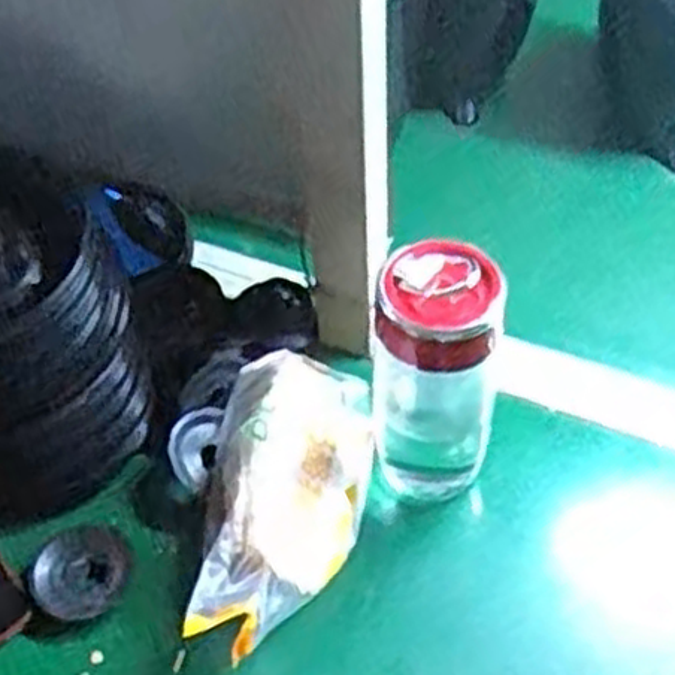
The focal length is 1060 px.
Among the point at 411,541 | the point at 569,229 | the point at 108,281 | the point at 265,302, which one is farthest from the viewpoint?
the point at 569,229

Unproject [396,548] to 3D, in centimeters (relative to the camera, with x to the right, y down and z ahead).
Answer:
(3.6, 12.9, 64.5)

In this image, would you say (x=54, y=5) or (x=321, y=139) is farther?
(x=54, y=5)

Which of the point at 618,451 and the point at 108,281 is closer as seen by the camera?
the point at 108,281

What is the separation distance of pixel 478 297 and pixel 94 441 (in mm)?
250

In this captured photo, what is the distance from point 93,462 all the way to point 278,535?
13.1 cm

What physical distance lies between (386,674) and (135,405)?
0.221 metres

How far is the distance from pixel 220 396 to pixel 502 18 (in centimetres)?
42.5

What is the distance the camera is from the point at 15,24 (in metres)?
0.853

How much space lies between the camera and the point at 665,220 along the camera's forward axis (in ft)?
2.757

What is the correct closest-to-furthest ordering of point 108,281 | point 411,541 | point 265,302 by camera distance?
point 108,281 < point 411,541 < point 265,302

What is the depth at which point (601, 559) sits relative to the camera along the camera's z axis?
63.8 cm

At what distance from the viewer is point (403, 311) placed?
0.538 metres

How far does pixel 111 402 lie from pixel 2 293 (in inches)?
4.11

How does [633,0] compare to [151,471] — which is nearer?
[151,471]

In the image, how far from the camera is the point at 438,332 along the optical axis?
535 millimetres

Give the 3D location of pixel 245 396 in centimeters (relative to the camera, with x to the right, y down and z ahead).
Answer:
(-5.8, 3.7, 66.1)

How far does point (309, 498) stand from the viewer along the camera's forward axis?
24.20 inches

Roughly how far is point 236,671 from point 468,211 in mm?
394

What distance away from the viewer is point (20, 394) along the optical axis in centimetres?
59.6

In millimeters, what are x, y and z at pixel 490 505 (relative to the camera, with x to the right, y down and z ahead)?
(94, 104, 654)

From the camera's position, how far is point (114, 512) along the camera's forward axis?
0.648m

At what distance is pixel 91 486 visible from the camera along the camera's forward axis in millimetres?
652
